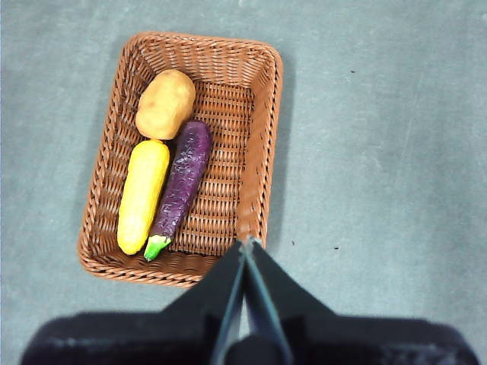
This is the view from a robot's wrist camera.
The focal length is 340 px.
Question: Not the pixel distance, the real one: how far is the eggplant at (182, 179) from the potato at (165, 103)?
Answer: About 89 millimeters, straight-line.

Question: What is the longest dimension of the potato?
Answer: Around 89 millimeters, longest side.

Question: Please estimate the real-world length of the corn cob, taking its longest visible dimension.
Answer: Roughly 132 millimeters at its longest.

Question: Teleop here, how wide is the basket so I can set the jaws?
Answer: About 192 millimeters, judging by the image.

